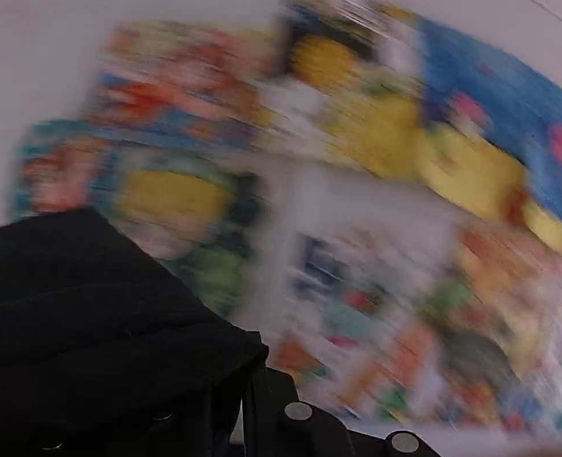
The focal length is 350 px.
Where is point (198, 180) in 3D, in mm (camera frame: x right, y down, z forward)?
(-118, -70, 498)

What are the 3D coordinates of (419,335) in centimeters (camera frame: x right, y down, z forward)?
(22.2, 16.1, 50.2)

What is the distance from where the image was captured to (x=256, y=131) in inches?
19.45

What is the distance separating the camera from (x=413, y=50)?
50.0cm

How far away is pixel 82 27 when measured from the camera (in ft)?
1.635

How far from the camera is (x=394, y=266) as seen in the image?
0.504 meters

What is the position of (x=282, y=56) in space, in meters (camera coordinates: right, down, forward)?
(0.010, -0.260, 0.489)

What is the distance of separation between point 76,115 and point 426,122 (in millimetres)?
556

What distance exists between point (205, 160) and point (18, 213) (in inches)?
13.91

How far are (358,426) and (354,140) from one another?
1.434ft

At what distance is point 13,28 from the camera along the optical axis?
50.0cm

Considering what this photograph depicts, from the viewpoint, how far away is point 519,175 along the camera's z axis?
504 millimetres

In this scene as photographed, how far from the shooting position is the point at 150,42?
0.498 metres

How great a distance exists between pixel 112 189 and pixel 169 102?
0.527 ft

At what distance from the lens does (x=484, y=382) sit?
506 millimetres

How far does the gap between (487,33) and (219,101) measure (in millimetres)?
542

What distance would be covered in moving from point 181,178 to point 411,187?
343 mm

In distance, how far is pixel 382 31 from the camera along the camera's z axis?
0.500 metres
